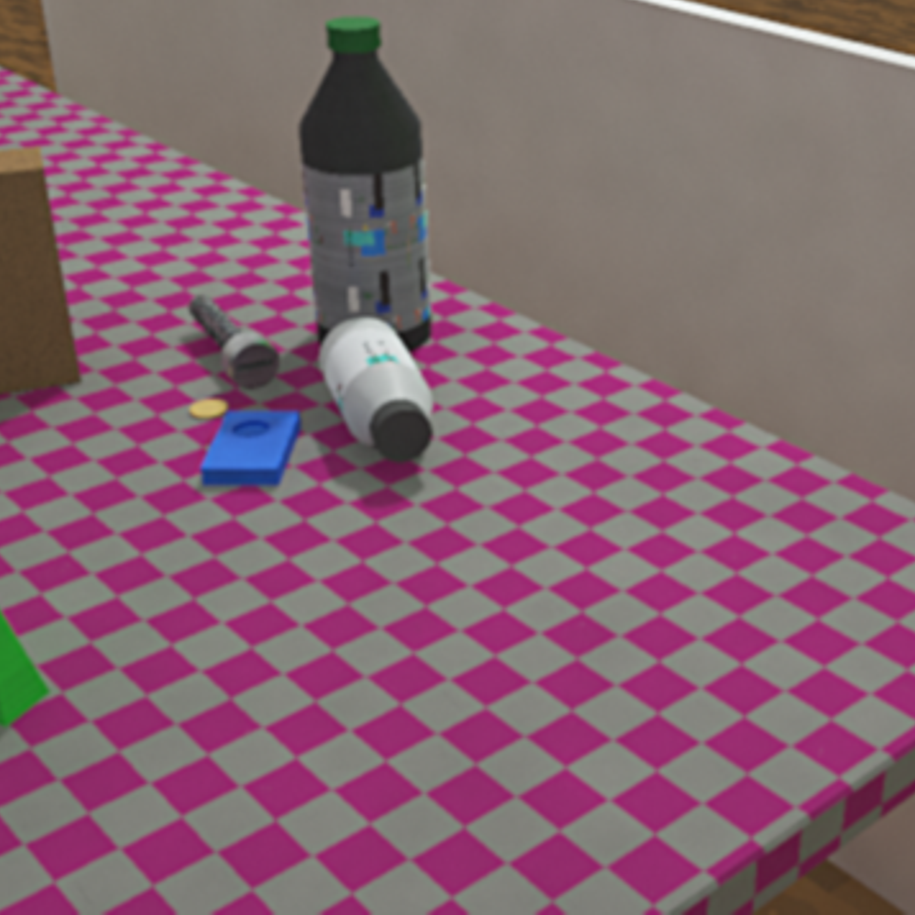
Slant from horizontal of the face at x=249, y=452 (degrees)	1
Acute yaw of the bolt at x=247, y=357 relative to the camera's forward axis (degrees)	25
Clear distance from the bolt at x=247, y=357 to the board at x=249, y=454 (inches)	1.5
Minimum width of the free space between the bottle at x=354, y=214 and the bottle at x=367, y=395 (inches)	1.6
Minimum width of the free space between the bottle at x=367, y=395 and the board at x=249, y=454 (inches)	0.8
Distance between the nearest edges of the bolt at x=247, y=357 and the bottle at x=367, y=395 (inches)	1.3
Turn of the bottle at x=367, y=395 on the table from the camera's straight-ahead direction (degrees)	14
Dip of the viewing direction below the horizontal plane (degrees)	29
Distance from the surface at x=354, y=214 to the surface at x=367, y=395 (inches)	5.3
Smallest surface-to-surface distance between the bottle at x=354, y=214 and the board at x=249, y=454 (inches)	3.6
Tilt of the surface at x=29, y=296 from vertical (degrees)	0
